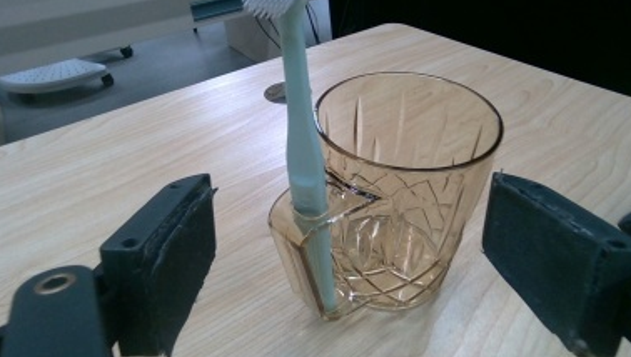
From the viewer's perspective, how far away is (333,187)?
139 millimetres

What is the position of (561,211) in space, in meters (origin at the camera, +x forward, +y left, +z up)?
(0.075, -0.051, -0.007)

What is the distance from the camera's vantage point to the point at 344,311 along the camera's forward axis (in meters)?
0.186

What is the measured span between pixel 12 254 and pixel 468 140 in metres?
0.277

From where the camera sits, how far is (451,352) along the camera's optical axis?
175mm

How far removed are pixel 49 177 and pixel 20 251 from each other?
0.249 ft

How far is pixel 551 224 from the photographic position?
7.5 centimetres

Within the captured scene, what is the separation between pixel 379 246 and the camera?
0.504 ft

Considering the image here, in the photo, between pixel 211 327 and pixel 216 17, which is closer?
pixel 211 327

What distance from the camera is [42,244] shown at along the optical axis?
23.1 cm

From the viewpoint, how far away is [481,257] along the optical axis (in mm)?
216

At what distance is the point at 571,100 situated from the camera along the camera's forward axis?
347mm

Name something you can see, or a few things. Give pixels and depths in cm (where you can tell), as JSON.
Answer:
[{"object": "pale mint toothbrush", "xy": [302, 132], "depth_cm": 10.6}, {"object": "amber cut-glass tumbler", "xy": [408, 196]}]

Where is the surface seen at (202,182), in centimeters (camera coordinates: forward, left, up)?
(9.0, 2.8, -0.1)

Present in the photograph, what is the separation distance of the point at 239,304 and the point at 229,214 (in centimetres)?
7.0

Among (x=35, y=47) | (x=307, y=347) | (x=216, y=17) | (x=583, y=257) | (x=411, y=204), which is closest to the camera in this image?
(x=583, y=257)

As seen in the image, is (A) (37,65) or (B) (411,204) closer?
(B) (411,204)
